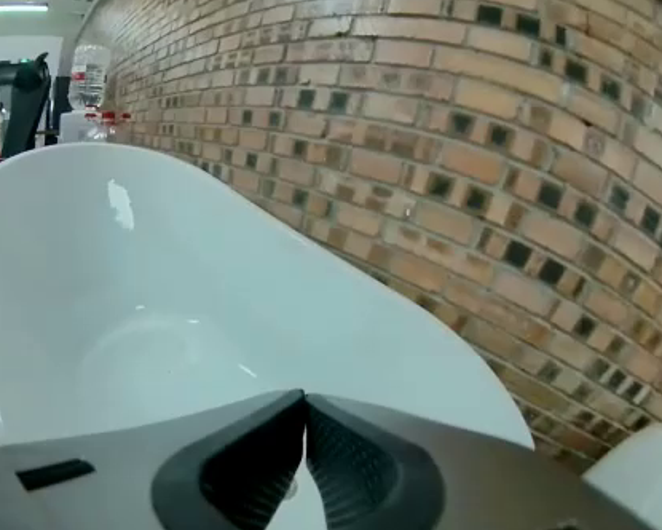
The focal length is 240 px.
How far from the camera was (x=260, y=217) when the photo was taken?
2.012 ft

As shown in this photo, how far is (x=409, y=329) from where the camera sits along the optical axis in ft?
1.514

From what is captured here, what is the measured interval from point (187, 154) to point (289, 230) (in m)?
0.573

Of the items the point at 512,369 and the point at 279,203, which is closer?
the point at 512,369

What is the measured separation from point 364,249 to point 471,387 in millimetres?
341

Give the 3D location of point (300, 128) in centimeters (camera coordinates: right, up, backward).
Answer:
(-6.7, 32.8, -53.5)

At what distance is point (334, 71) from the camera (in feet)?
1.500

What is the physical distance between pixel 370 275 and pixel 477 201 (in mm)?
265

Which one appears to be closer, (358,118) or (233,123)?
(358,118)

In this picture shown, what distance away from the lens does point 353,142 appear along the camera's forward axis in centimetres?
48.7

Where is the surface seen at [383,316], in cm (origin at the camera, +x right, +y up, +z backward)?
(10.9, -10.6, -48.8)

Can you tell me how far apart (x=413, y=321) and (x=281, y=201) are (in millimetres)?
432

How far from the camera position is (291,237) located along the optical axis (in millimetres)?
580

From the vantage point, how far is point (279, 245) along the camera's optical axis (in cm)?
58.6

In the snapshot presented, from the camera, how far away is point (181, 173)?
2.050 ft

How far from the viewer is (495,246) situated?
41.1 cm

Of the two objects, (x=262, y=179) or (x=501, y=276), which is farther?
(x=262, y=179)
